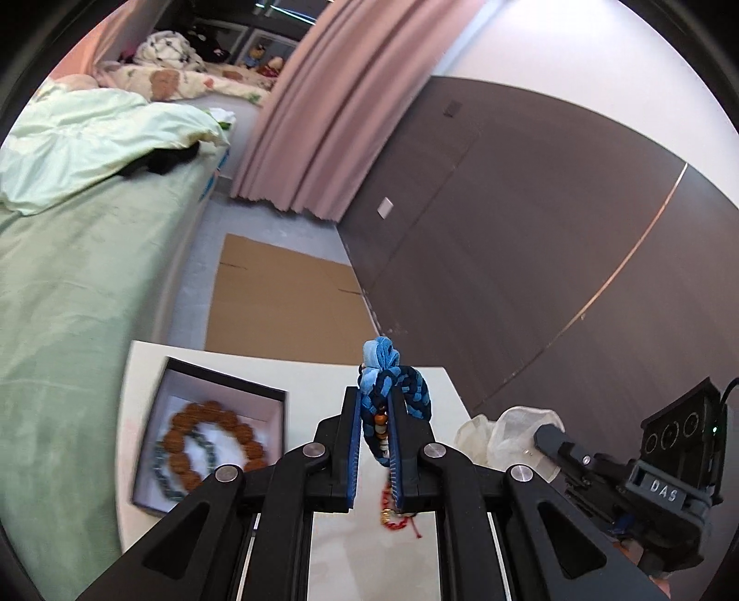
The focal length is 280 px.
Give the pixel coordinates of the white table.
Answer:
(318, 383)

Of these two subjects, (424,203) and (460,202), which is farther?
(424,203)

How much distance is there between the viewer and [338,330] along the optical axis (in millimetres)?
1101

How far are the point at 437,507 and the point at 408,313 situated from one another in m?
1.032

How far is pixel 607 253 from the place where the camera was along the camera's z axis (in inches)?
19.76

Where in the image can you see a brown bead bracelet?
(216,412)

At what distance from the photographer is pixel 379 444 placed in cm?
12.4

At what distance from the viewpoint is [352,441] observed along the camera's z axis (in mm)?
84

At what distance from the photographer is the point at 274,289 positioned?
1075 mm

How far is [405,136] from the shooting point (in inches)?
51.20

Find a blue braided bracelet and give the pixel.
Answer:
(397, 374)

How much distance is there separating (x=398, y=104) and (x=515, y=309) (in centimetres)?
127.9

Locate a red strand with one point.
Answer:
(397, 520)

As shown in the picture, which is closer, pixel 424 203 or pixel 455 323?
pixel 455 323

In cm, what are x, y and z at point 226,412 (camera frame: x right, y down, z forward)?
(-12.7, 7.9, 21.6)

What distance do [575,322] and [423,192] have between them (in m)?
0.831

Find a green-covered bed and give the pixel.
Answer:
(92,278)

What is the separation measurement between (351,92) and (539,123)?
95.4 cm

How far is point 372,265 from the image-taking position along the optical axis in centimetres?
134.3

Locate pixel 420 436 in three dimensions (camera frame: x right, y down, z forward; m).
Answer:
(0.016, 0.038, 0.089)

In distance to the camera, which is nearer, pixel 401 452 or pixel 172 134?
pixel 401 452

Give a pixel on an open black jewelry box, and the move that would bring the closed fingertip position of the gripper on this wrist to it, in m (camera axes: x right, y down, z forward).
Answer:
(273, 397), offset (-0.080, 0.027, 0.086)

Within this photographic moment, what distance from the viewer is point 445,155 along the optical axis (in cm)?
103.0
